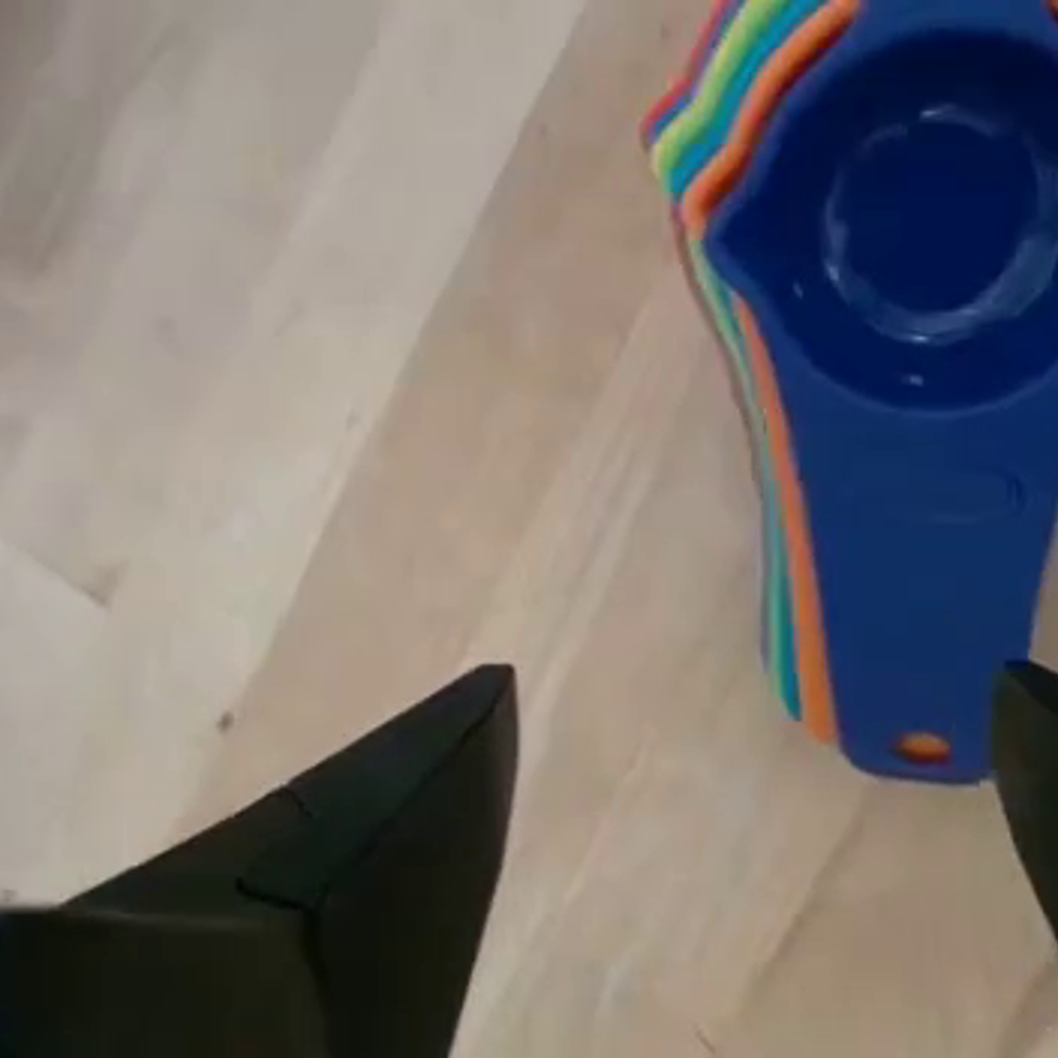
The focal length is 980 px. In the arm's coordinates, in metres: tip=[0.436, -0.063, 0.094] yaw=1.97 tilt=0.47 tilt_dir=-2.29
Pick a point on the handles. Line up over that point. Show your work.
Handles: at (912, 614)
Where the gripper would land: (809, 685)
Offset right in the picture ~ 0.017 m
Offset up in the picture ~ 0.012 m
Picture right, in the arm's axes = (cos(yaw), sin(yaw)) = (cos(1.97), sin(1.97)) = (-0.389, 0.921)
Picture up, in the arm's axes = (-sin(yaw), cos(yaw)) = (-0.921, -0.389)
Move = offset right * picture right + offset up * picture up = 0.017 * (-0.389, 0.921) + 0.012 * (-0.921, -0.389) = (-0.018, 0.011) m
Goal = tip + move = (0.436, -0.063) + (-0.018, 0.011) = (0.418, -0.052) m
Distance to move = sqrt((-0.018)**2 + 0.011**2) = 0.021 m
Lined up already (within 0.02 m)? 0.021 >= 0.02, so no
